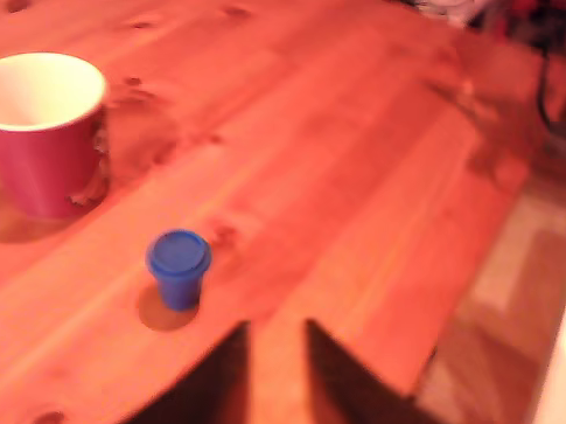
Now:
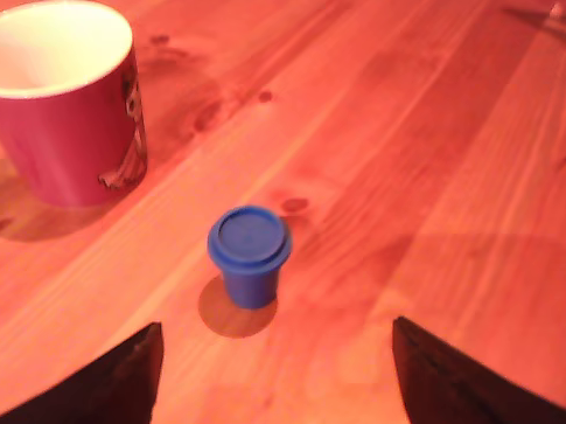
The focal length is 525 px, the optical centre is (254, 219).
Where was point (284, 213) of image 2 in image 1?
[215, 237]
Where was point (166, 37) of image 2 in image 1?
[138, 80]
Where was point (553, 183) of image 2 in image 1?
[431, 232]
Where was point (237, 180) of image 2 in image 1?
[181, 207]
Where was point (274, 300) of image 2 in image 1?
[197, 305]
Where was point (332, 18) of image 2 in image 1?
[281, 77]
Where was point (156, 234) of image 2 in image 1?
[110, 245]
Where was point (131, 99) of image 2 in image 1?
[98, 136]
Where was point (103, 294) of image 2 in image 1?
[60, 290]
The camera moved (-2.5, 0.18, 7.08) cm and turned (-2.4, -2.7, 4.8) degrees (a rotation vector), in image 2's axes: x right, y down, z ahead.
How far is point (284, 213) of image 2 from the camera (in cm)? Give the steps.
Match in image 1: (215, 237)
Lens distortion: small
With the camera's turn undone = (215, 237) rotated by (2.4, 2.7, -4.8) degrees = (241, 217)
Shift in x = 241 - 284 = -43 px
Pixels from centre = 241 - 254 = -13 px
Depth = (focal length * move right - pixels from centre * move ahead) / shift = (525 * (-2.5) - (-13) * 7.08) / (-43) = (-1312.5 - (-92.04)) / (-43) = -1220.46 / (-43) = 28.4 cm
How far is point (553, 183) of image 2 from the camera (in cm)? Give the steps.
Match in image 1: (431, 232)
Lens distortion: small
With the camera's turn undone = (431, 232) rotated by (2.4, 2.7, -4.8) degrees = (459, 194)
Shift in x = 459 - 553 = -94 px
Pixels from centre = 459 - 254 = 205 px
Depth = (focal length * move right - pixels from centre * move ahead) / shift = (525 * (-2.5) - 205 * 7.08) / (-94) = (-1312.5 - 1451.4) / (-94) = -2763.9 / (-94) = 29.4 cm
